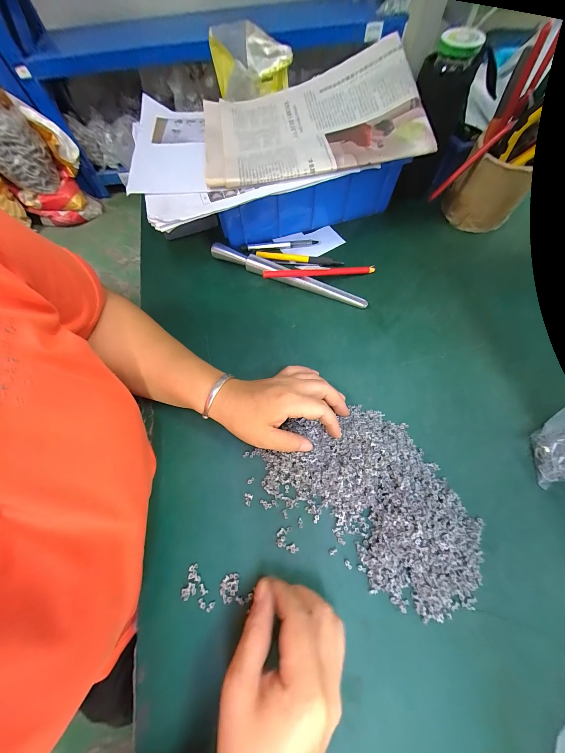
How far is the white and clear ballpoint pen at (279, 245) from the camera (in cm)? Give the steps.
Opposite edges: (247, 247), (319, 242)
Physical size across the line of sight ~ 11.5 cm
Size in pixels = sqrt((319 - 247)**2 + (247 - 242)**2) = 72 px
Focal length ~ 250 px
Distance = focal length * physical size / size in pixels = 250 * 11.5 / 72 = 39.9 cm
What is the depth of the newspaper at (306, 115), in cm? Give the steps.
Opposite edges: (204, 165), (417, 90)
Physical size across the line of sight ~ 31.3 cm
Size in pixels = sqrt((417 - 204)**2 + (165 - 90)**2) = 226 px
Distance = focal length * physical size / size in pixels = 250 * 31.3 / 226 = 34.6 cm
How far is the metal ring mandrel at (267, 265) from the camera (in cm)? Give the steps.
Opposite edges: (210, 248), (367, 306)
Physical size across the line of sight ~ 24.3 cm
Size in pixels = sqrt((367 - 210)**2 + (306 - 248)**2) = 167 px
Distance = focal length * physical size / size in pixels = 250 * 24.3 / 167 = 36.4 cm
